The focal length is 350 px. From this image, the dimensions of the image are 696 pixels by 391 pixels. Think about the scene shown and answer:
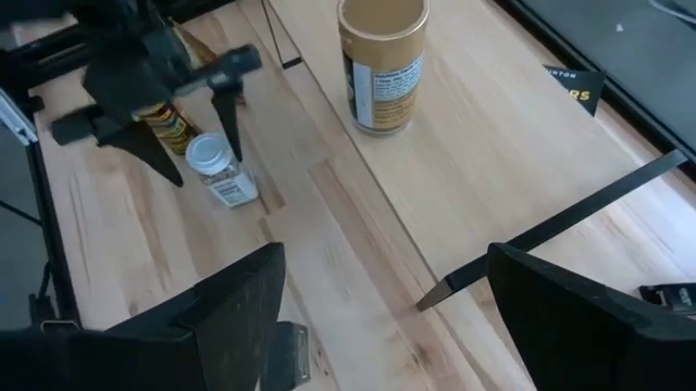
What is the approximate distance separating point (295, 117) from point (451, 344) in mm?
355

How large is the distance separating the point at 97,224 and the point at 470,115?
0.474 meters

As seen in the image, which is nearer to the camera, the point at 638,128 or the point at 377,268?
the point at 377,268

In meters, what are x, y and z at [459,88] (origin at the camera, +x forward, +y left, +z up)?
(0.328, -0.098, 0.102)

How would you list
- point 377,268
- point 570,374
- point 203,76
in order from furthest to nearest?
point 377,268 → point 203,76 → point 570,374

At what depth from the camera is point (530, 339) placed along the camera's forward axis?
0.084 meters

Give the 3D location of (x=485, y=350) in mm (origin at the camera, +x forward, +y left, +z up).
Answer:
(374, -140, -163)

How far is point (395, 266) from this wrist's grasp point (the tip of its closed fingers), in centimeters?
31.3

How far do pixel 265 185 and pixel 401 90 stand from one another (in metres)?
0.263

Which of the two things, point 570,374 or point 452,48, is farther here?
point 452,48

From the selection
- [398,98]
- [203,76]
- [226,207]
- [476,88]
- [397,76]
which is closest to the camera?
[397,76]

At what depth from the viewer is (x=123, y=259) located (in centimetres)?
43.5

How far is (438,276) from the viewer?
26.3cm

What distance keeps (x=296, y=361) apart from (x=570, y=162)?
0.292m

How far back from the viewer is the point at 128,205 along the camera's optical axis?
463 millimetres

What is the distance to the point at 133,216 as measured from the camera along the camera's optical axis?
457 millimetres

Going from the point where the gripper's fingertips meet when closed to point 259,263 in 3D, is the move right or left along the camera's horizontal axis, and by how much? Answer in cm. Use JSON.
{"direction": "left", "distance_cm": 3.4}

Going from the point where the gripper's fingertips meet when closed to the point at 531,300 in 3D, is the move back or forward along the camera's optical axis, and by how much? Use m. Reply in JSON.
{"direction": "back", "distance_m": 0.026}

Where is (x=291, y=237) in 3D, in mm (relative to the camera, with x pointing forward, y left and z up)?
(434, 77, -49)

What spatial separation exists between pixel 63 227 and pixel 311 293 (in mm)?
342

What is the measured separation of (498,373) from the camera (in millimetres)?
364

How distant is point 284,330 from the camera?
0.316 m

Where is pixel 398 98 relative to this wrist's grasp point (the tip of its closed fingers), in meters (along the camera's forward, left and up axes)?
(0.156, -0.023, 0.093)

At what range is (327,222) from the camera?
0.439 meters

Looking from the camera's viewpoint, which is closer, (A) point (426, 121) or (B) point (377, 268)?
(A) point (426, 121)

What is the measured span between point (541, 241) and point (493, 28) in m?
0.233

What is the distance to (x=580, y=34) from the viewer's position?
1.696 ft
